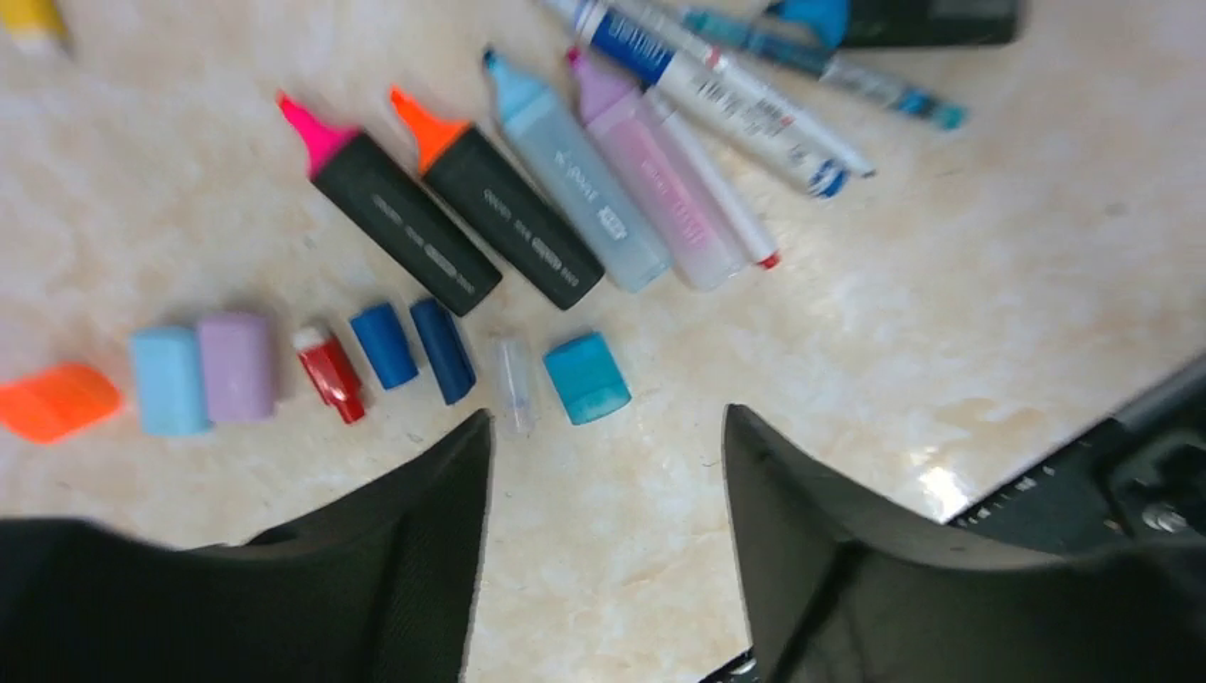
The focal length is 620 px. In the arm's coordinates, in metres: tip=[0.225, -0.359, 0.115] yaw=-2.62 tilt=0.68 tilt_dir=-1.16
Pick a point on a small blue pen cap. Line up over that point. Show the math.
Small blue pen cap: at (579, 363)
Where the gripper would land: (591, 345)
Error right in the image ≈ -0.005 m
Error up in the image ≈ -0.006 m
Image right, in the arm's axes = (cos(yaw), sin(yaw)) = (cos(-2.62), sin(-2.62)) = (-0.867, -0.498)
Image up, in the arm's axes = (-sin(yaw), cos(yaw)) = (0.498, -0.867)
Move = error right * image right + error up * image up = -0.005 * (-0.867, -0.498) + (-0.006) * (0.498, -0.867) = (0.001, 0.008) m
Goal = tip + move = (0.225, -0.359) + (0.001, 0.008) = (0.226, -0.351) m
Distance to move = sqrt(0.001^2 + 0.008^2) = 0.008 m
Lined up already (within 0.02 m)? 0.008 < 0.02, so yes
